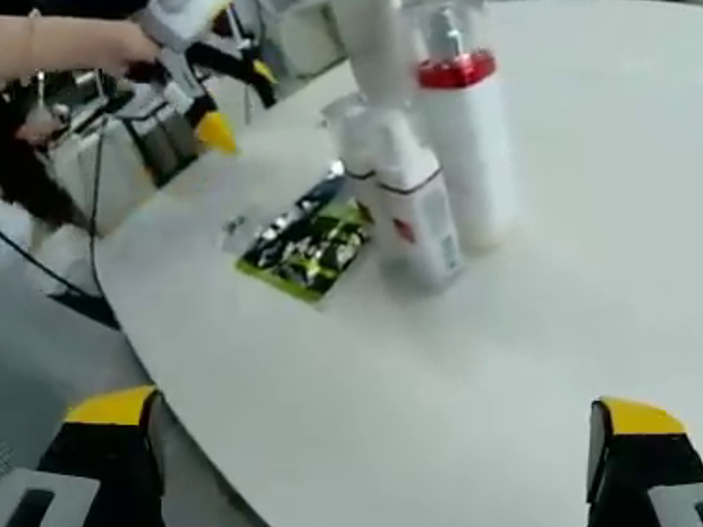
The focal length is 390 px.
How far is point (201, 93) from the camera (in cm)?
34.7
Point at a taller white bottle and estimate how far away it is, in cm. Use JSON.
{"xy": [460, 101], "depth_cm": 19.5}
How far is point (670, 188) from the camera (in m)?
0.235
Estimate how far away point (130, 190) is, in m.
1.583
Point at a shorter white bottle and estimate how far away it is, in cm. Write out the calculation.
Pixel: (410, 184)
Endpoints: (380, 206), (445, 191)
Size in the image = √((445 − 380)² + (206 − 191)²) = 67 px
Real size ≈ 3.7 cm
Distance from the camera = focal length × real size / size in the image = 390 × 3.7 / 67 = 21.5 cm
